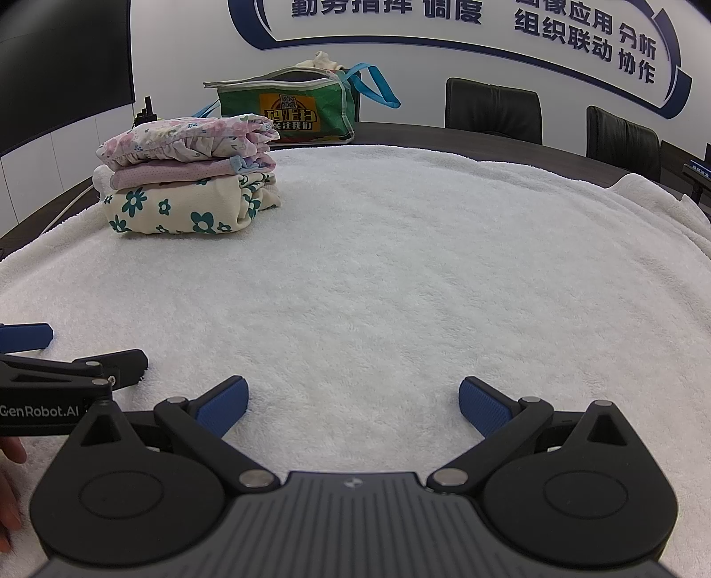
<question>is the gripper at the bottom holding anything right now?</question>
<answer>no, nothing</answer>
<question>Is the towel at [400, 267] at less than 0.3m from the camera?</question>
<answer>Yes.</answer>
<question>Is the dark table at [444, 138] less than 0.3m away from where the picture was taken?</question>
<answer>No.</answer>
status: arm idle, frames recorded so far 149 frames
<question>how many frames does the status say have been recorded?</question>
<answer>the status says 149 frames have been recorded.</answer>
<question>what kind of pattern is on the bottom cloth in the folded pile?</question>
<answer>it has dark green flowers on a cream background.</answer>
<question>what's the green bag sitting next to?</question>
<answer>a stack of folded fabric</answer>
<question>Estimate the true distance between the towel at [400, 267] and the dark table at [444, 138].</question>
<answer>Close to 0.562m.</answer>
